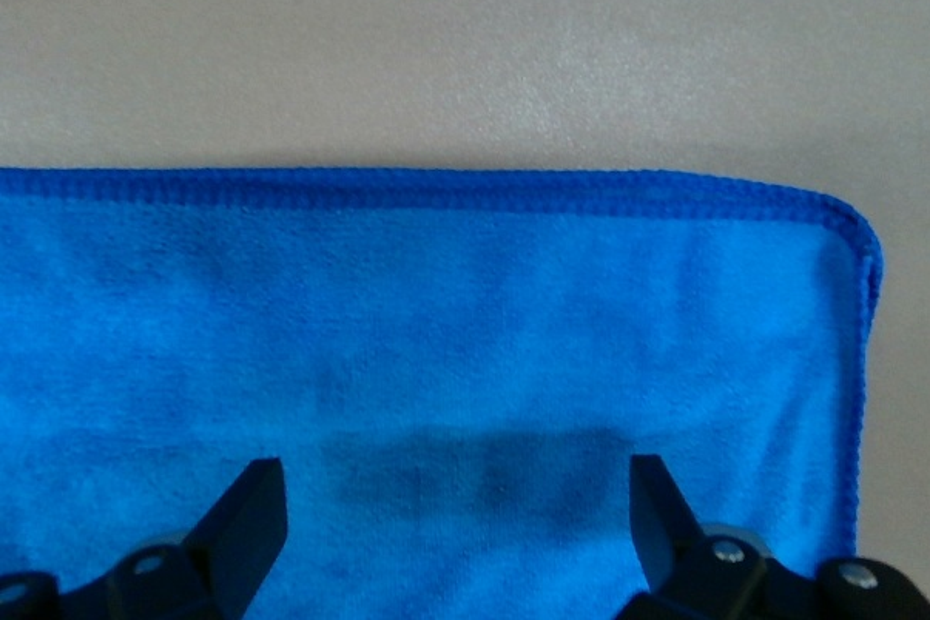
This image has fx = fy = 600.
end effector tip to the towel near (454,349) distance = 36 mm
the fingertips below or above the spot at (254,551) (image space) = above
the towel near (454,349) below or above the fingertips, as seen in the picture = above
